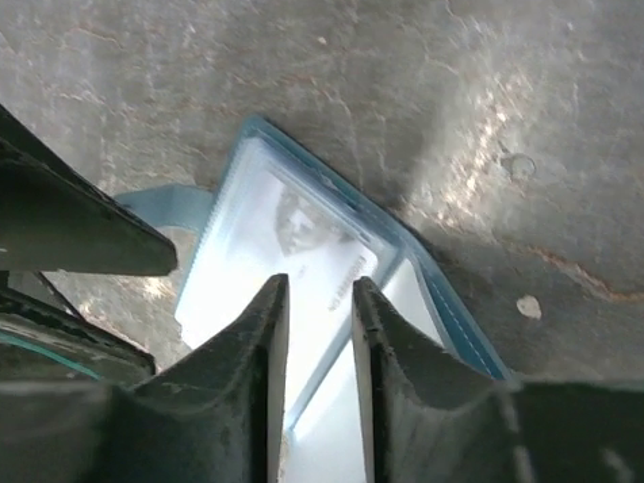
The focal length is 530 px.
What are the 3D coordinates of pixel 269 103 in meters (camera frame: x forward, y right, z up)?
(0.204, -0.020, 0.053)

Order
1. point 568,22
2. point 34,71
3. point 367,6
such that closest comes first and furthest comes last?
1. point 568,22
2. point 367,6
3. point 34,71

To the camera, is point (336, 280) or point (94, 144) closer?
point (336, 280)

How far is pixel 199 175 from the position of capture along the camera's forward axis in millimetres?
234

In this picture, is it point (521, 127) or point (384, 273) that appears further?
point (384, 273)

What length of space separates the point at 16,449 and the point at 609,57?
149 millimetres

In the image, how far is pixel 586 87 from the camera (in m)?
0.137

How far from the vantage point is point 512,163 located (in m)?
0.152

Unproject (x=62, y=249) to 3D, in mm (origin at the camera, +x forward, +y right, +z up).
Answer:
(173, -84, -3)

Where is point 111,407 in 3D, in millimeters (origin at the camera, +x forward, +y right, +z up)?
(38, -15, -12)

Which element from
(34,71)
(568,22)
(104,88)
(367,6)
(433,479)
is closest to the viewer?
(433,479)

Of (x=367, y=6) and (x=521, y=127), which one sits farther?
(x=367, y=6)

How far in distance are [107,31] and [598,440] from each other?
11.20 inches

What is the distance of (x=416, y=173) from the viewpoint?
0.171 metres

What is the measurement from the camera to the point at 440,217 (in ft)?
0.552

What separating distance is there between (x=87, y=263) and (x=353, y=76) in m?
0.110

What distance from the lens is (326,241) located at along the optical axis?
18.2 centimetres

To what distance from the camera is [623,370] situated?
143 millimetres

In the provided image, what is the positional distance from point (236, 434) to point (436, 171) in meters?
0.117

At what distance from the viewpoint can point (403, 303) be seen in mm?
174

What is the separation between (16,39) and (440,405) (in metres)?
0.353

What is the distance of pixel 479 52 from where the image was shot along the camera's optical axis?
0.500 ft

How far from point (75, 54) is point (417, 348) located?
10.54 inches
